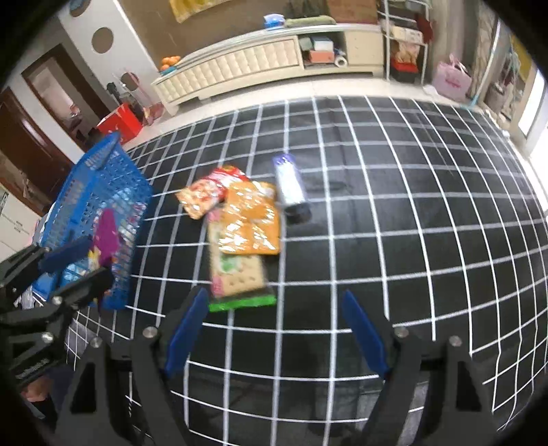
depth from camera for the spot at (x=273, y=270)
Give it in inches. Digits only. 8.2
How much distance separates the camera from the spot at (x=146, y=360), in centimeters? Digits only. 5.3
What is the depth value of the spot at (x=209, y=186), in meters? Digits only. 0.262
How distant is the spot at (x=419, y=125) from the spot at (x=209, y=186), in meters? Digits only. 0.342
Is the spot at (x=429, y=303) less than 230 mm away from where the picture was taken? Yes
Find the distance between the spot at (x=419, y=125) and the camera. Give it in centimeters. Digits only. 25.0
